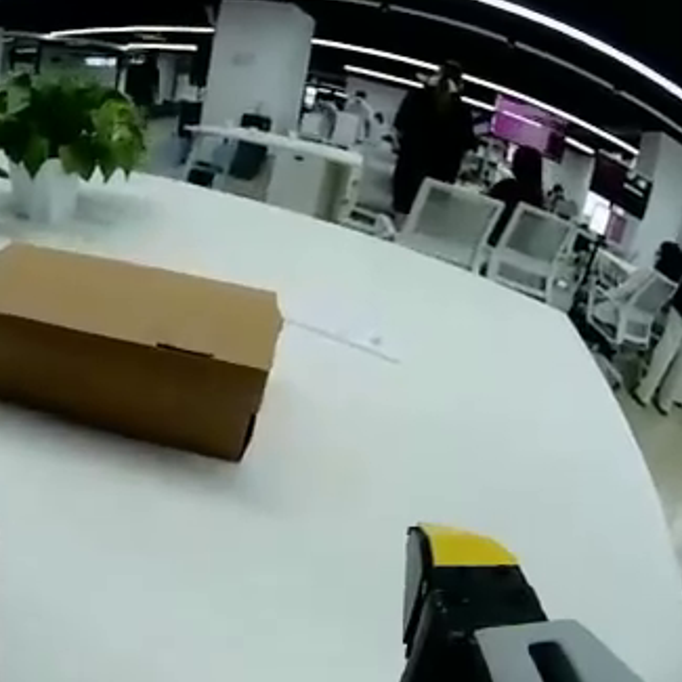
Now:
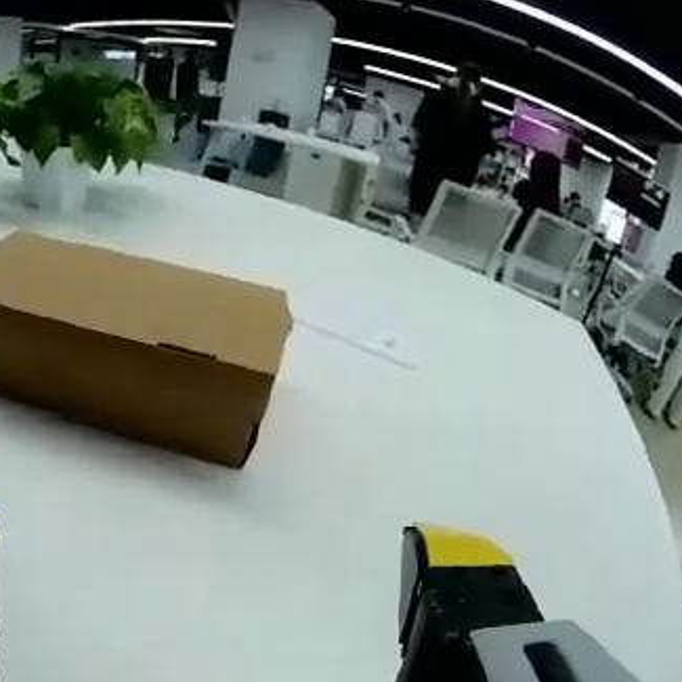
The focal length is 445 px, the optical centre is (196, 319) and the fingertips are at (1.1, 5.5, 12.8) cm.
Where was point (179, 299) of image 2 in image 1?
[173, 302]
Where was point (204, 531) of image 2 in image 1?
[206, 523]
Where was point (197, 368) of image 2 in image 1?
[194, 367]
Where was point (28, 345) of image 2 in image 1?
[29, 350]
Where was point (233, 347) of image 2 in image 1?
[228, 346]
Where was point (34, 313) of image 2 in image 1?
[37, 320]
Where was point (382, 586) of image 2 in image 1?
[379, 574]
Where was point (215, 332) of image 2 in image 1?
[209, 333]
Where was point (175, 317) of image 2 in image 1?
[170, 320]
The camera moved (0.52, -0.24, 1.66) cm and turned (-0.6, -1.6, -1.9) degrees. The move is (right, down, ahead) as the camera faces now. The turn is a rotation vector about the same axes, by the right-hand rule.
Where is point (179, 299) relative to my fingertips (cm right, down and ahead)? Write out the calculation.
In image 1: (173, 302)
Lens distortion: small
Corrected for the turn = (173, 302) rotated by (0.6, 1.6, 1.9) degrees = (186, 297)
Shift in x = 186 - 179 = 7 px, too small to triangulate
Depth by eye ≈ 36.4 cm
Right of the camera = (x - centre x) · depth / focal length = (179 - 196) · 36.4 / 445 = -1.4 cm
Down from the camera = (y - centre y) · depth / focal length = (299 - 319) · 36.4 / 445 = -1.6 cm
Offset = (right, down, depth) - fingertips = (-1.4, -1.6, 36.4) - (1.1, 5.5, 12.8) = (-2.5, -7.1, 23.6) cm
Would closing now pinch that exact spot? no
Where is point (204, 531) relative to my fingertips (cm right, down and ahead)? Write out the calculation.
In image 1: (206, 523)
Lens distortion: too large to triangulate
Depth by eye ≈ 28.1 cm
Right of the camera ≈ 0.5 cm
Down from the camera ≈ 14.6 cm
Offset = (right, down, depth) - fingertips = (0.5, 14.6, 28.1) - (1.1, 5.5, 12.8) = (-0.6, 9.1, 15.3) cm
Would closing now pinch that exact spot? no
